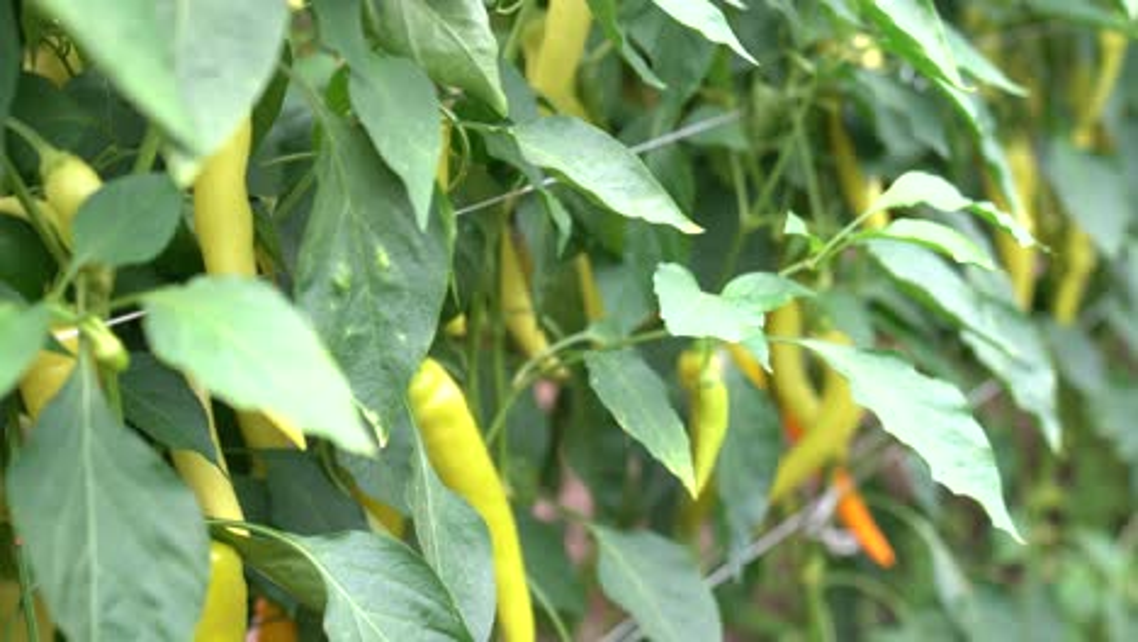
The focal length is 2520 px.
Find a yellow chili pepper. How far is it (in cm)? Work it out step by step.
Position in the image: (234, 254)
Opposite edges: (220, 149), (268, 446)
Size in pixels = sqrt((268 - 220)**2 + (446 - 149)**2) = 301 px
Physical size ~ 12.3 cm
Distance = focal length * physical size / size in pixels = 2520 * 12.3 / 301 = 103.0 cm
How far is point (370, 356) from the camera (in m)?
1.019
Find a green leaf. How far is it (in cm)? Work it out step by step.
Position in the image: (370, 273)
Opposite edges: (341, 120), (397, 429)
Size in pixels = sqrt((397 - 341)**2 + (429 - 120)**2) = 314 px
Physical size ~ 12.7 cm
Distance = focal length * physical size / size in pixels = 2520 * 12.7 / 314 = 101.9 cm
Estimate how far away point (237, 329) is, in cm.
85.4
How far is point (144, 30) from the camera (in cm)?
80.2
